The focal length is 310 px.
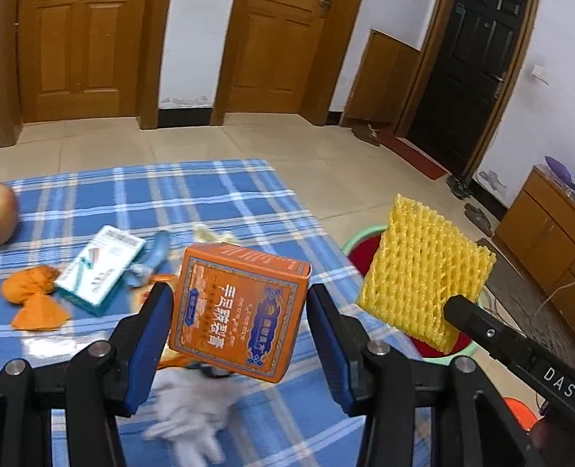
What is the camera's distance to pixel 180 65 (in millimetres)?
1453

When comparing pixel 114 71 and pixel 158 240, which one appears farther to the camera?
pixel 114 71

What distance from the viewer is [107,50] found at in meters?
1.311

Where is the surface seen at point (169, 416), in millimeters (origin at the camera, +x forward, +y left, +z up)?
(161, 71, -121)

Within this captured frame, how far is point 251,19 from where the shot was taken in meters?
1.645

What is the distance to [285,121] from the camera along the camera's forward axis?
7.348 feet

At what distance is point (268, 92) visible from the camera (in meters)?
2.141

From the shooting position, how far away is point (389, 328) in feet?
1.004

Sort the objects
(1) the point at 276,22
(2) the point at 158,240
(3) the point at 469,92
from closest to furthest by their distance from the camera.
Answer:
1. (2) the point at 158,240
2. (1) the point at 276,22
3. (3) the point at 469,92

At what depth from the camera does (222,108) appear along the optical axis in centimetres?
181.0

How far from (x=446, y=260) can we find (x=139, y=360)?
0.180 m

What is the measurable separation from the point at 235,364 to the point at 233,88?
85.32 inches

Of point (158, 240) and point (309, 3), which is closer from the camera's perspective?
point (158, 240)

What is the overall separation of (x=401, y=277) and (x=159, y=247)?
222 millimetres

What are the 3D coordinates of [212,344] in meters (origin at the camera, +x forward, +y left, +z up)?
(0.106, 0.027, -0.042)

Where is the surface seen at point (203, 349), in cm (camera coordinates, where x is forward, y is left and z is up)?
(10.6, 3.0, -4.4)

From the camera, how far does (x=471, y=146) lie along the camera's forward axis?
2.280 meters

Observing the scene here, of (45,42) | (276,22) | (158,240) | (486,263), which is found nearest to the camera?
(486,263)

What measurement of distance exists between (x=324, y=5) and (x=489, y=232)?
2.019m

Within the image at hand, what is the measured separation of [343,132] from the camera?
7.877 feet

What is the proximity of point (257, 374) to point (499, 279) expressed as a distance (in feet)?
6.078

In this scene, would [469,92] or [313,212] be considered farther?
[469,92]

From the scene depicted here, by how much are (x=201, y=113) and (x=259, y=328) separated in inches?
74.48
